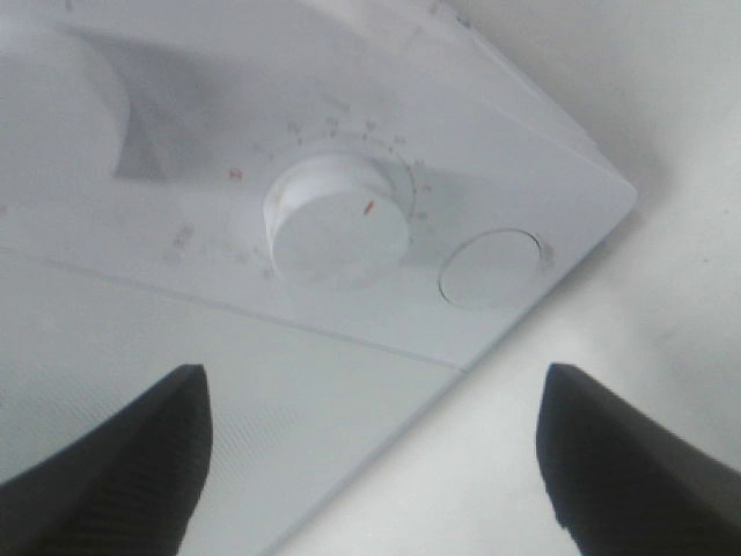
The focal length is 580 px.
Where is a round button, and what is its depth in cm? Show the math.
Location: (492, 266)
Opposite edges: (451, 301), (530, 234)
Size in pixels = sqrt((530 - 451)^2 + (301 - 234)^2) = 104 px
True size: about 3.5 cm
Distance from the camera = focal length * true size / size in pixels = 580 * 3.5 / 104 = 19.5 cm
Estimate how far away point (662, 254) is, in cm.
19.3
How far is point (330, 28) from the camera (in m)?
0.129
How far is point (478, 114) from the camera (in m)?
0.152
